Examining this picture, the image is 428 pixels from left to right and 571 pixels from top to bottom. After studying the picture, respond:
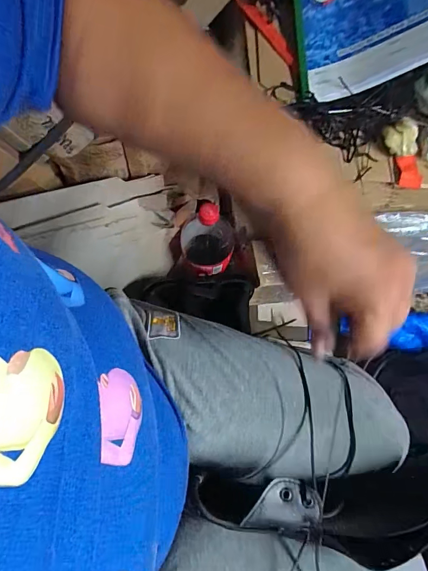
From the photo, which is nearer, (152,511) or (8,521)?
(8,521)

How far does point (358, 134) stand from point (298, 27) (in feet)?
0.49

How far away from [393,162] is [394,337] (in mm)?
487

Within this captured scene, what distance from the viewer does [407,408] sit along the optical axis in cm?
82.9

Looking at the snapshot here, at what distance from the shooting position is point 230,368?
1.106ft

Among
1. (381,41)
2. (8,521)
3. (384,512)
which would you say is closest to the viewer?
(8,521)

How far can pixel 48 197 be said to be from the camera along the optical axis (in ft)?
1.83

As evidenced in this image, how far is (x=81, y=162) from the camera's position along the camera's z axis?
554mm

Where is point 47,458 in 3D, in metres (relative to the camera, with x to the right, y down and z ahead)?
(-0.067, 0.070, 0.140)

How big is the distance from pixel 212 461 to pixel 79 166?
1.494 ft

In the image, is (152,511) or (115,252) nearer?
(152,511)

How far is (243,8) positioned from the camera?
47.9 cm

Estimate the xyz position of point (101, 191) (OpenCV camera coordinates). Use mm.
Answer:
(-179, -140, 581)

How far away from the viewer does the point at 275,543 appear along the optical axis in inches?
11.56

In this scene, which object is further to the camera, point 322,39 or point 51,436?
point 322,39

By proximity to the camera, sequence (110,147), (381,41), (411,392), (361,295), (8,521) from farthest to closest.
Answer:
(411,392), (110,147), (381,41), (361,295), (8,521)

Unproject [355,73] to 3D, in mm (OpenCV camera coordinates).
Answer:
(142, -219, 436)

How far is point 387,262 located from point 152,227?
48.0cm

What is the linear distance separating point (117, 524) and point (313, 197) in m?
0.21

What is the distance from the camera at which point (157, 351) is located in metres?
0.33

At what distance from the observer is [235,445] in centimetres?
32.1

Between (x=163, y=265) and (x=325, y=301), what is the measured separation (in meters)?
0.49

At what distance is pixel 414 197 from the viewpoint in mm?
461
